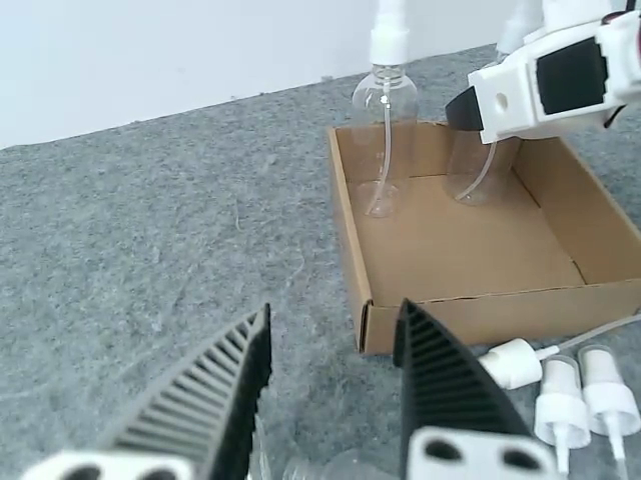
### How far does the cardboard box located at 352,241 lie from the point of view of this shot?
Roughly 26.8 cm.

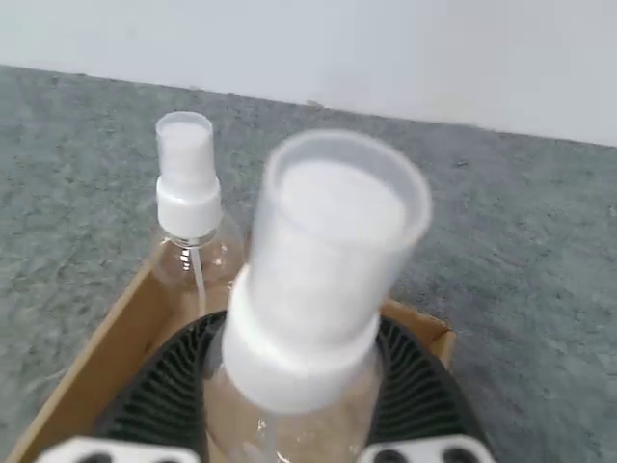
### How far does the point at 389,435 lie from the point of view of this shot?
Roughly 8.2 cm.

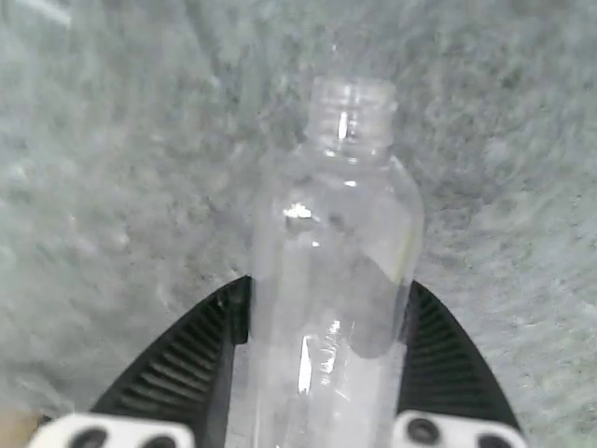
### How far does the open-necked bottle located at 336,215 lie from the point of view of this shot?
Roughly 13.2 cm.

